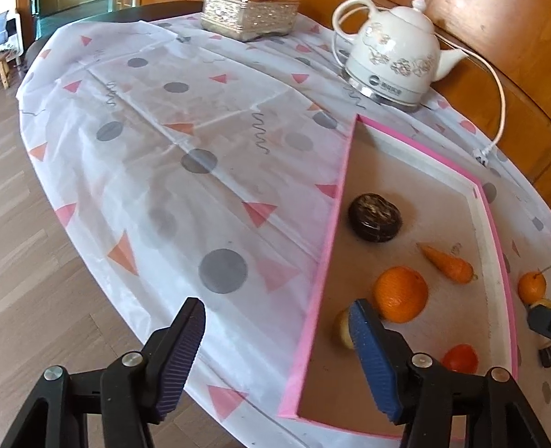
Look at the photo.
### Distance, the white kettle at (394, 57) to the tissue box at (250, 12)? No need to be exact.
Roughly 10in.

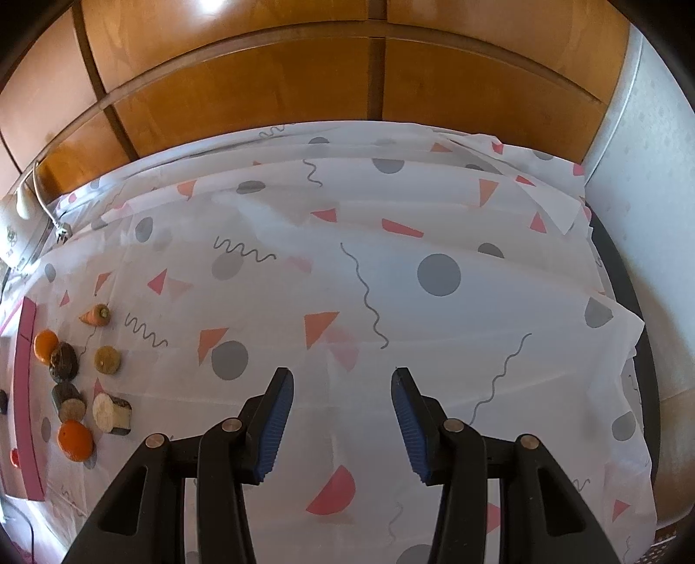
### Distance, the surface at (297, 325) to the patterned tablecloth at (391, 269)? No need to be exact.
Roughly 3in.

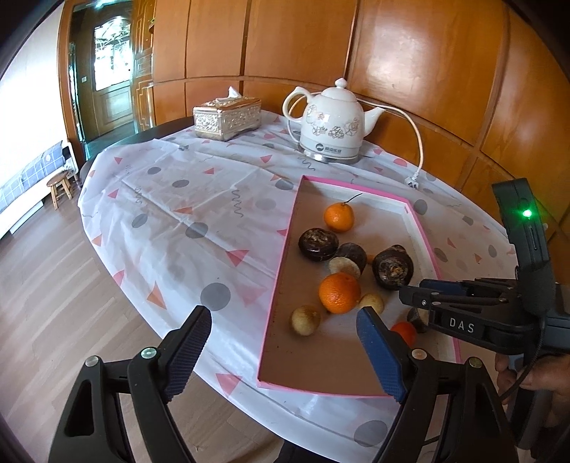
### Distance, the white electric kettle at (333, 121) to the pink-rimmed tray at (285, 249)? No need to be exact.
Roughly 13in.

